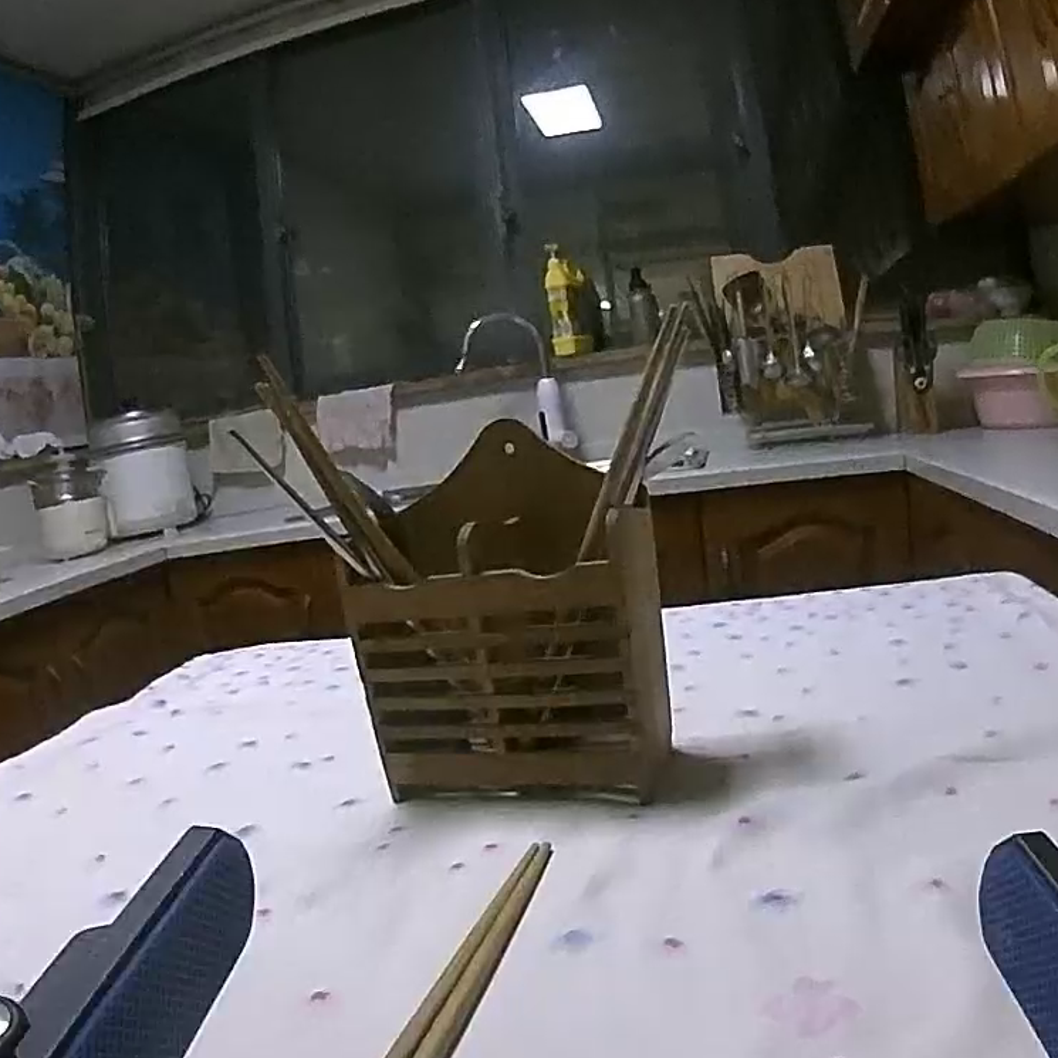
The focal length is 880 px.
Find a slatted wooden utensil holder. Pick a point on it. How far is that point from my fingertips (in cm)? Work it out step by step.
Where the fingertips would meet: pixel (618, 823), depth ~ 12.9 cm
Slatted wooden utensil holder: pixel (502, 680), depth ~ 40.8 cm
Forward = object depth - fingertip depth = 40.8 - 12.9 = 27.9 cm
Right of the fingertips ~ -5.2 cm
Down from the fingertips ~ 1.0 cm
Distance = sqrt(forward**2 + right**2 + down**2) = sqrt(27.9**2 + (-5.2)**2 + 1.0**2) = 28.4 cm
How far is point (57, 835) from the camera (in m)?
0.407
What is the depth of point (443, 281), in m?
2.132
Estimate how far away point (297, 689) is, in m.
0.652
